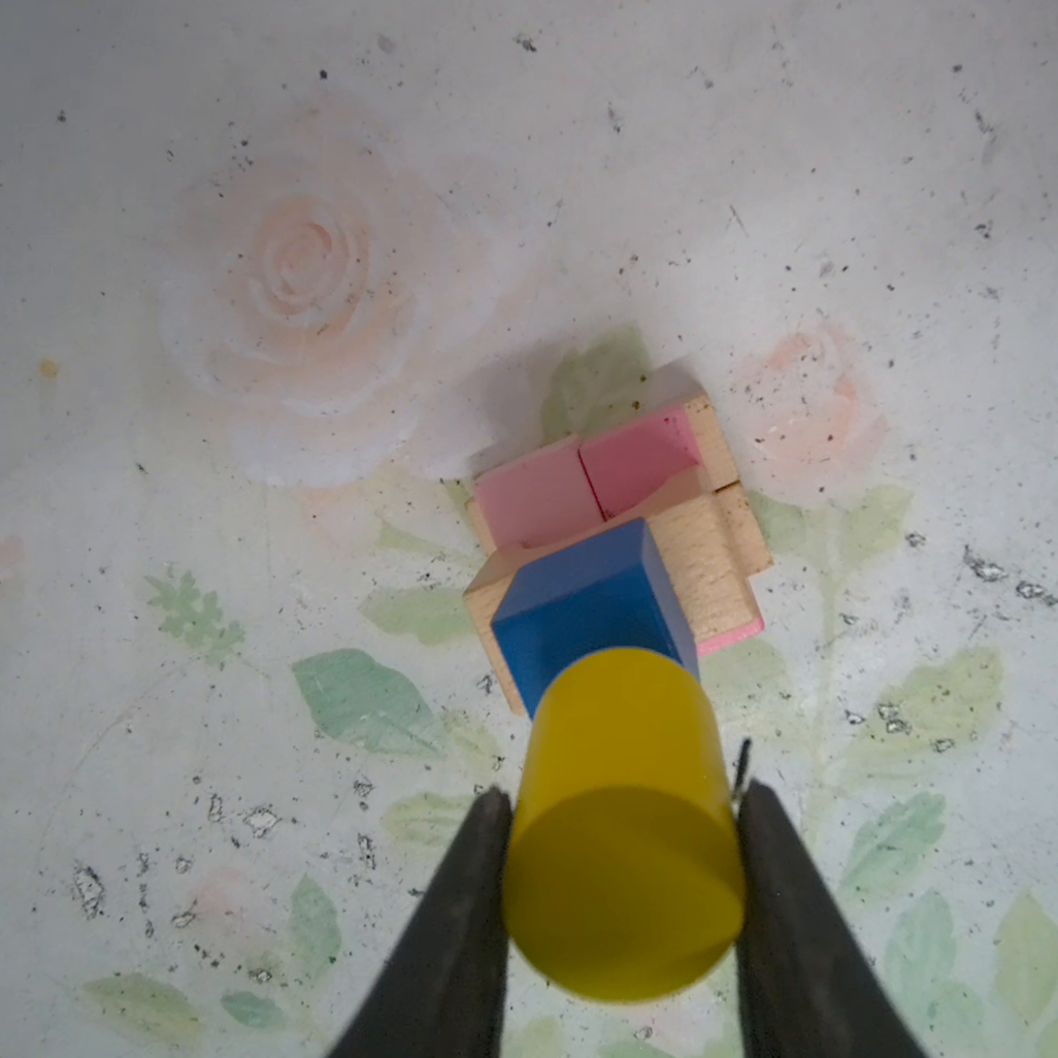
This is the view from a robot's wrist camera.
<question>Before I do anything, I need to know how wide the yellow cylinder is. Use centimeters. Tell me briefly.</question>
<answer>About 2.6 centimeters.</answer>
